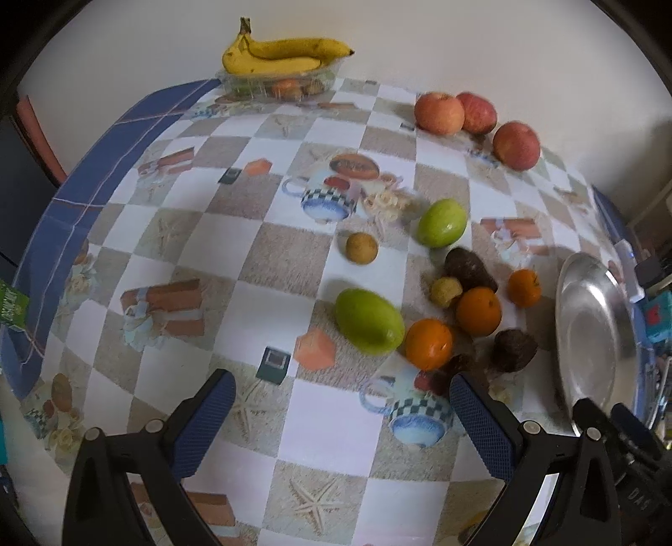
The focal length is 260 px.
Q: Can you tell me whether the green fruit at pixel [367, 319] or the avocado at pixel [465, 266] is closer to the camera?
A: green fruit
